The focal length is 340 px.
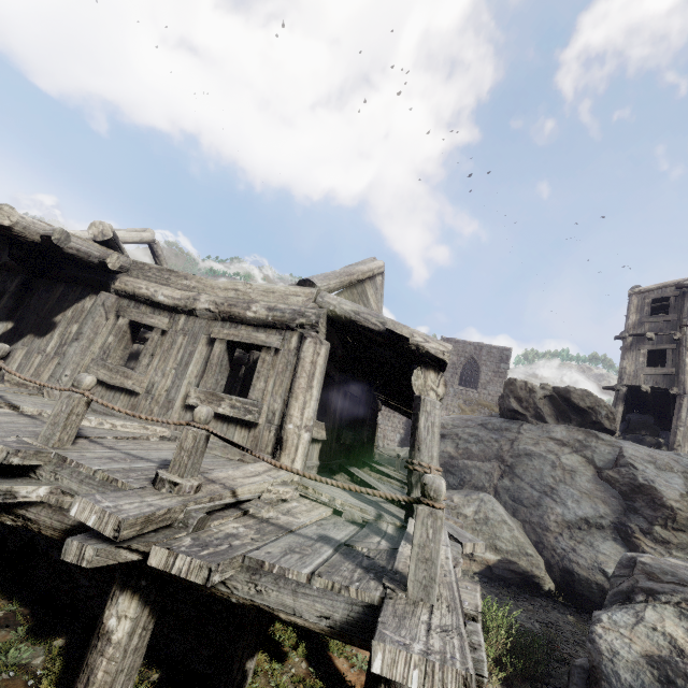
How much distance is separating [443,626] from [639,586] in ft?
20.7

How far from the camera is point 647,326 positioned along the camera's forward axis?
684 inches

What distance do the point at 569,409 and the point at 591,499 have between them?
4.34 meters

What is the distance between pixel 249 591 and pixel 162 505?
93 centimetres

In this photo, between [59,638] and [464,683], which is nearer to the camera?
[464,683]

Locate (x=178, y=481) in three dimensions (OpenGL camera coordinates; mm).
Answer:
(-1460, -1212, -3043)

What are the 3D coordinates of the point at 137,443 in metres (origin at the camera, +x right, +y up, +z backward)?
(-2.76, -1.33, -4.59)

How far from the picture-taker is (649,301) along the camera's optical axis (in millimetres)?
17672

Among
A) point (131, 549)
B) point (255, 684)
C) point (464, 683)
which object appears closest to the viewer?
point (464, 683)

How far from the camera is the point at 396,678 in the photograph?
1667 mm

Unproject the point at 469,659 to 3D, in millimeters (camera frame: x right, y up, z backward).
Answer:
(626, -1578, -1721)

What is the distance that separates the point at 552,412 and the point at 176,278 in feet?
50.1

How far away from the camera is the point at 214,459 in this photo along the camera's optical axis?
500 cm

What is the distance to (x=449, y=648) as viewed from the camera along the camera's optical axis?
178cm

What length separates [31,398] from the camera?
5.71 m

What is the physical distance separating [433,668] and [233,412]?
4422 millimetres

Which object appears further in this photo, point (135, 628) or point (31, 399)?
point (31, 399)

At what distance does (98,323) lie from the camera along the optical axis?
270 inches

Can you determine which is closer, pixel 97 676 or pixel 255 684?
pixel 97 676

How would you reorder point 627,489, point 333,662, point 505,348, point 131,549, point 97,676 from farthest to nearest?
point 505,348, point 627,489, point 333,662, point 97,676, point 131,549

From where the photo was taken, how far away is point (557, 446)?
520 inches

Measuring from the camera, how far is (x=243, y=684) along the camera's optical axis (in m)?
4.34

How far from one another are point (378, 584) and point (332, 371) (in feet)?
15.3
